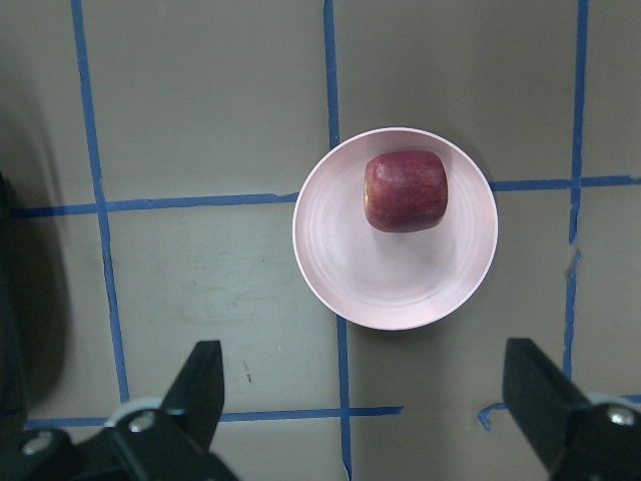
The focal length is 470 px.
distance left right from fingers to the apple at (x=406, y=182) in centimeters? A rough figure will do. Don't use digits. Right five centimetres
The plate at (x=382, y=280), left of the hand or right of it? Right
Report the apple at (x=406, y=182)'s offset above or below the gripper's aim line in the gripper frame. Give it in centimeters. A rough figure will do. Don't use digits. Up four centimetres
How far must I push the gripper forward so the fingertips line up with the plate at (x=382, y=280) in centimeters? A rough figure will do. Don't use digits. Thirty-one centimetres
